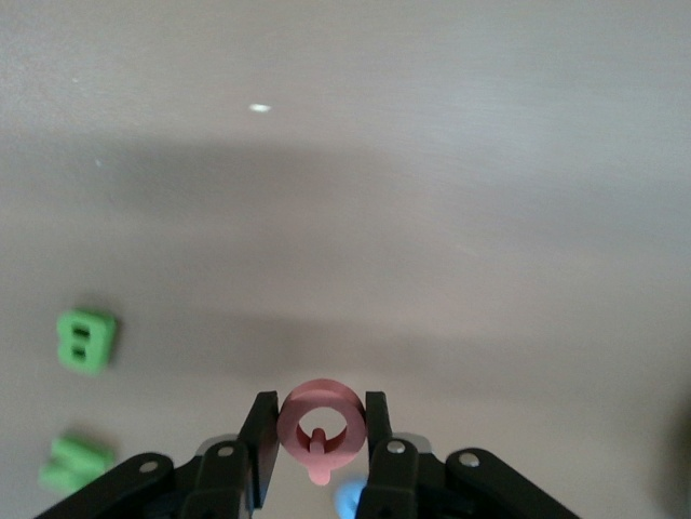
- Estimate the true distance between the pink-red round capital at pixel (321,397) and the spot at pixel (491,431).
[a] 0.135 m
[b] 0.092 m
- a
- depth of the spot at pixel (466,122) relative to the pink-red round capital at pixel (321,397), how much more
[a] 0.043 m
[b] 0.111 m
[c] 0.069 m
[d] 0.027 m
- a
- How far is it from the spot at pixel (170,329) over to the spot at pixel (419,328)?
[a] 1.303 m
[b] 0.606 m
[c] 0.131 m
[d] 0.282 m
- c
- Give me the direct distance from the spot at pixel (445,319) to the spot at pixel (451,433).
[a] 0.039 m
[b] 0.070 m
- b
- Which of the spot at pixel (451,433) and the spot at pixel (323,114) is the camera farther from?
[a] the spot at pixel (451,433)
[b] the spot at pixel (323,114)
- a
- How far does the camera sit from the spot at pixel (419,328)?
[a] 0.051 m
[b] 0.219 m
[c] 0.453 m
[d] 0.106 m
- b
